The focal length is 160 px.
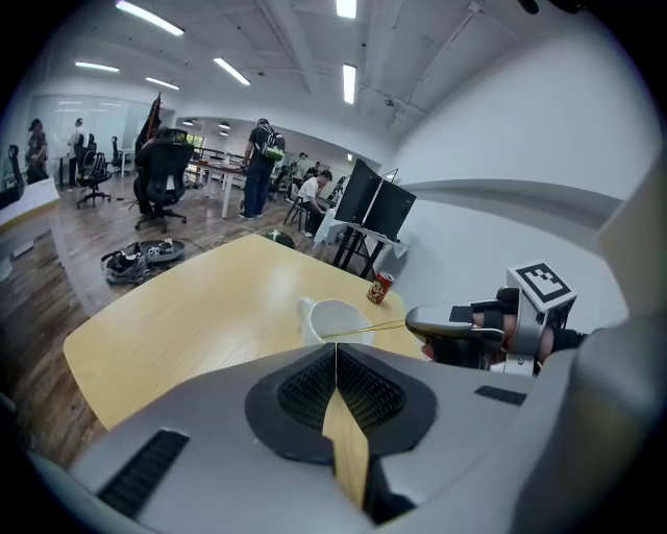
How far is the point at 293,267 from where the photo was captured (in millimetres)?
466

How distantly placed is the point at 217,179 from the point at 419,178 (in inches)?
228.80

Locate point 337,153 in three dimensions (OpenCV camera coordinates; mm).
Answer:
(78, -3293, 4078)

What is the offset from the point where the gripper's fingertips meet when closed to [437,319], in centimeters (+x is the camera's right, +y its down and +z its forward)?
(10.0, 0.4, 3.4)

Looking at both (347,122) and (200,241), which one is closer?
(200,241)

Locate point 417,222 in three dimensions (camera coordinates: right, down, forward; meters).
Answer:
(0.980, -0.506, 1.705)

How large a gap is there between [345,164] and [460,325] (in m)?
5.116

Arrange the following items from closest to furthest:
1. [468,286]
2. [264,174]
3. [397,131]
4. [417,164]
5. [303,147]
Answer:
[468,286] → [417,164] → [264,174] → [397,131] → [303,147]

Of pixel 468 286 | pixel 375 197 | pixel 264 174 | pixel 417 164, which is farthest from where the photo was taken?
pixel 264 174

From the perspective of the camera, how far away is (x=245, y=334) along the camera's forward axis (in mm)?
232

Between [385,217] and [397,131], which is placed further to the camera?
[397,131]

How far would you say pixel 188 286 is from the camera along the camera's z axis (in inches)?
9.93

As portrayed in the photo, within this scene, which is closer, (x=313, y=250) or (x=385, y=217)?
(x=385, y=217)

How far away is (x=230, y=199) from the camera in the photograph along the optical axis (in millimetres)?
2985

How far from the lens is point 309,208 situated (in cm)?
277.9

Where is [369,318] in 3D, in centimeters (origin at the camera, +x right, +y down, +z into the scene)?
(9.0, 13.7, 38.7)

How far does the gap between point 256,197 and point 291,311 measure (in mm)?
2667

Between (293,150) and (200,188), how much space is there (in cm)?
283.5

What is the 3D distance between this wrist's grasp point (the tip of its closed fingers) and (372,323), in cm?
29.4

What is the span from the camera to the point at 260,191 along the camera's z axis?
2338mm

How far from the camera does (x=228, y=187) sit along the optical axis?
1.996 metres

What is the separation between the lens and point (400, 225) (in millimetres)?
1438

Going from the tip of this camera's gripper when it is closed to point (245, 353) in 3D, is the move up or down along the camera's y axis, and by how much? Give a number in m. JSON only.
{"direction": "down", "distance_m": 0.082}

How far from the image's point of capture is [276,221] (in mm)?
2876

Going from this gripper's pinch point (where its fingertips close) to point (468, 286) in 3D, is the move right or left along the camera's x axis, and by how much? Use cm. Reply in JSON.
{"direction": "right", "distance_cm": 82.0}

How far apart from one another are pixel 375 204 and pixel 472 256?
2.976 feet

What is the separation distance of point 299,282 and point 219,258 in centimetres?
22.9
